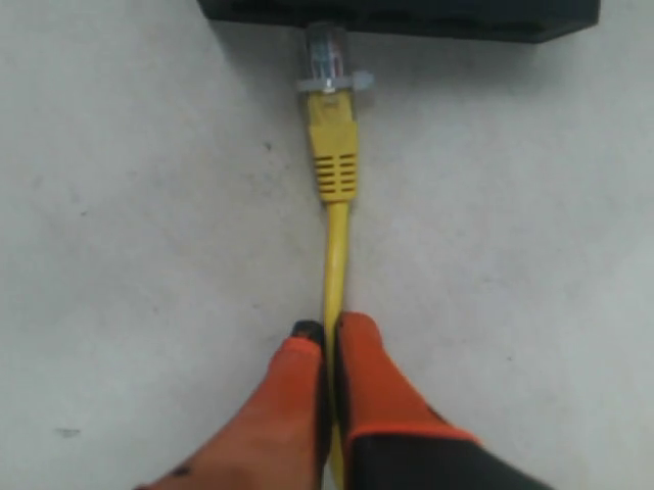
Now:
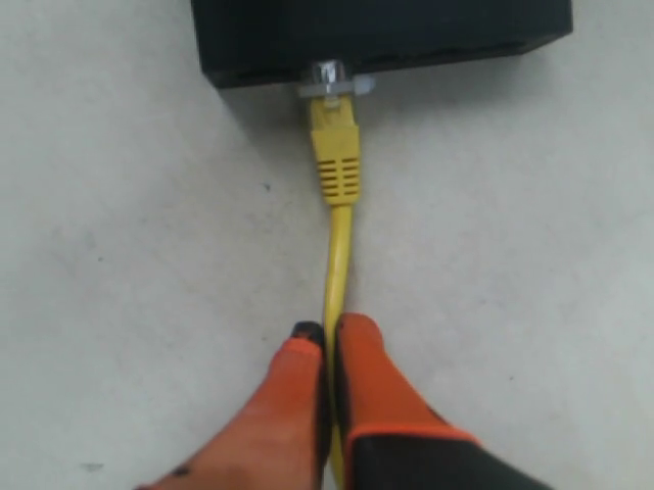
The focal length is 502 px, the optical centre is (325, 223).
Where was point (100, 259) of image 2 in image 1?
[85, 215]
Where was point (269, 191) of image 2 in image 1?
[269, 151]
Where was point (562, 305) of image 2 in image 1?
[567, 287]
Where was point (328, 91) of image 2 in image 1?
moved
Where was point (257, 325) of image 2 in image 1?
[250, 292]
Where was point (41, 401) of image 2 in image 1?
[16, 362]
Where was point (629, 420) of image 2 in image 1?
[625, 406]
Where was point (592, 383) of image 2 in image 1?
[591, 367]
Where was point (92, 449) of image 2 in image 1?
[70, 415]
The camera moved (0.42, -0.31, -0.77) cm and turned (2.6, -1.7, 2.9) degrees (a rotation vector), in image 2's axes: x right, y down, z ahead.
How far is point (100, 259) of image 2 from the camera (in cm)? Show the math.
Match in image 1: (85, 215)
Lens distortion: small
Without the rotation = (85, 215) rotated by (-2.6, 1.7, -2.9) degrees = (103, 249)
Disparity in y = 249 - 259 = -10 px
Pixels from centre = 249 - 223 = 26 px
Depth = (focal length × move down - pixels from centre × move ahead) / disparity = (502 × (-0.31) - 26 × (-0.77)) / (-10) = (-155.62 - (-20.02)) / (-10) = -135.6 / (-10) = 13.6 cm
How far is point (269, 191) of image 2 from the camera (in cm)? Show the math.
Match in image 1: (269, 151)
Lens distortion: small
Without the rotation = (269, 151) rotated by (-2.6, 1.7, -2.9) degrees = (281, 177)
Disparity in y = 177 - 191 = -14 px
Pixels from centre = 177 - 223 = -46 px
Depth = (focal length × move down - pixels from centre × move ahead) / disparity = (502 × (-0.31) - (-46) × (-0.77)) / (-14) = (-155.62 - 35.42) / (-14) = -191.04 / (-14) = 13.6 cm
